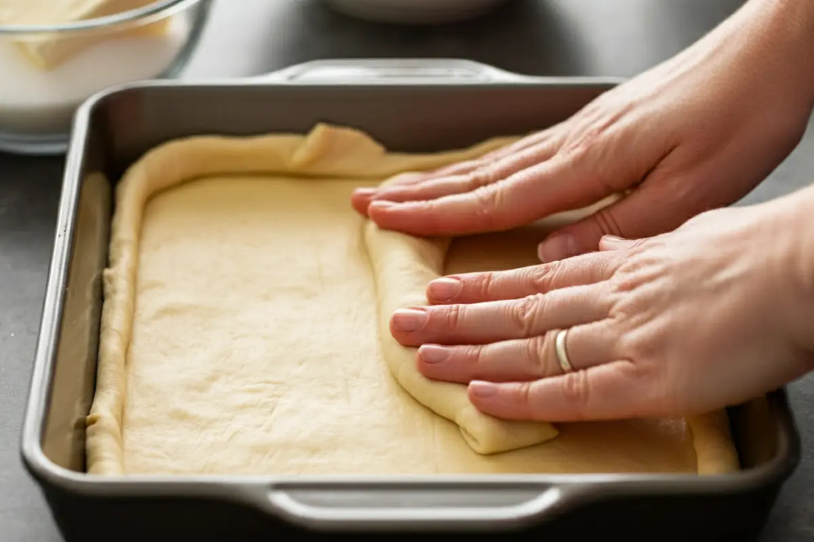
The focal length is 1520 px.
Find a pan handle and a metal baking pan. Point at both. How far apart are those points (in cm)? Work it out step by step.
Pan handle: pixel (419, 505), depth ~ 50.5 cm
Metal baking pan: pixel (341, 505), depth ~ 50.6 cm
Difference across the image ~ 2.6 cm
Depth difference = 50.6 - 50.5 = 0.1 cm
Total distance = sqrt(difference across the image**2 + depth difference**2) = sqrt(2.6**2 + 0.1**2) = 2.6 cm
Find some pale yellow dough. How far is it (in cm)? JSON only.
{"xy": [312, 330], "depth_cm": 61.9}
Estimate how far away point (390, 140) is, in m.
0.704
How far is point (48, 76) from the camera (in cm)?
70.2
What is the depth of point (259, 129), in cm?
69.8
